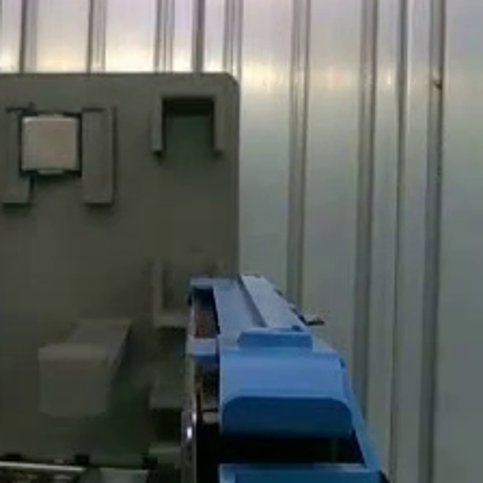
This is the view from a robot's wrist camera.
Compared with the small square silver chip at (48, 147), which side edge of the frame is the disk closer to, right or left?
Right

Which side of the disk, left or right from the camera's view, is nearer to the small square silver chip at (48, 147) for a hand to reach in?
Left

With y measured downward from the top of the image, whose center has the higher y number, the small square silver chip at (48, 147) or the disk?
The disk

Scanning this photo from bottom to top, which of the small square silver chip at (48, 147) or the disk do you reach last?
The small square silver chip

